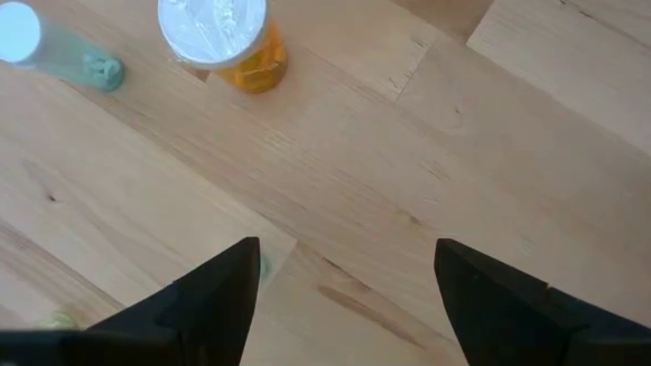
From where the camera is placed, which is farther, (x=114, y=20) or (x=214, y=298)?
(x=114, y=20)

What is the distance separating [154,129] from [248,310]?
0.531 feet

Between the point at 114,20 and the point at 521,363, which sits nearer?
the point at 521,363

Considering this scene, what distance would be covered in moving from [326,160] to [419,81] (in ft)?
0.22

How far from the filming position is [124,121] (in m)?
0.22

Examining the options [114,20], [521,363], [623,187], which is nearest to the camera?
[521,363]

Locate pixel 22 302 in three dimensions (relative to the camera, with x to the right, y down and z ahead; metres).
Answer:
(-0.192, 0.076, 0.223)

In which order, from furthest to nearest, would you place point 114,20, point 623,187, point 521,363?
point 114,20, point 623,187, point 521,363

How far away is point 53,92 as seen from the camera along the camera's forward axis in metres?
0.22

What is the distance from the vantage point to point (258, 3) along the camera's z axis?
0.14 m

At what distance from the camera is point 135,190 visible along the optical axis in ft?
0.71

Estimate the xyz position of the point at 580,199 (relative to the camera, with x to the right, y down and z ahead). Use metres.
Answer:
(0.138, 0.009, 0.197)

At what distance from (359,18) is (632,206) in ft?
0.59

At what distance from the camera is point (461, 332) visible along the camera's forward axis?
3.60 inches

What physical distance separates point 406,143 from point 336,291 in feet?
0.30

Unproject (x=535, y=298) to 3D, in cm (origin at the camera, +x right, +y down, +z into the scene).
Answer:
(4.0, 2.2, 6.9)

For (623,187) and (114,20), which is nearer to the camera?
(623,187)

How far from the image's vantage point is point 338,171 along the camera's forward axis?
8.16 inches

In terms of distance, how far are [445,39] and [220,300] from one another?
18.7 centimetres

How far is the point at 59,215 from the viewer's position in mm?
220

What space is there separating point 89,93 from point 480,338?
243 millimetres

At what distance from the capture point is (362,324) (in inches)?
8.14

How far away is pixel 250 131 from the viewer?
0.21 m
